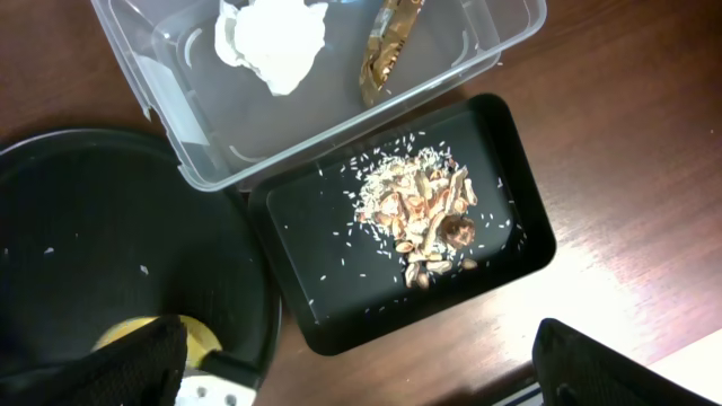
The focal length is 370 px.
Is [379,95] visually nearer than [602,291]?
Yes

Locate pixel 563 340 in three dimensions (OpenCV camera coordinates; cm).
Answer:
(4.7, 3.1, 8.2)

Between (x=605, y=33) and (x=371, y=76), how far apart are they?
26.9cm

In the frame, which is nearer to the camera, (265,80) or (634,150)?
(265,80)

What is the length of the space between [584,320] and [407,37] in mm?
374

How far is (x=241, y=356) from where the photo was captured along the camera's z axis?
39.5 centimetres

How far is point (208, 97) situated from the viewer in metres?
0.375

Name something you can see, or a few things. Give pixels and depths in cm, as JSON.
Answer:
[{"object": "gold-brown wrapper", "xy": [387, 47], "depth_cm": 35.5}]

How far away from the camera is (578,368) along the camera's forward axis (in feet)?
0.251

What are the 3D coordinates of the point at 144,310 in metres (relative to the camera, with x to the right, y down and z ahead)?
(-0.227, 0.115, 0.387)

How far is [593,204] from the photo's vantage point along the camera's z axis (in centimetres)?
40.8

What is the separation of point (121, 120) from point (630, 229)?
568 millimetres

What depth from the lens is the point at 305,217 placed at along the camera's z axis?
39.0 cm

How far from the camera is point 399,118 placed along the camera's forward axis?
39.1 cm

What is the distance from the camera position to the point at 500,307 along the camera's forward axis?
16.11 inches

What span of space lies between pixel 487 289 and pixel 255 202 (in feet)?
0.840

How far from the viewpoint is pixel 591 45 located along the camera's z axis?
398 millimetres
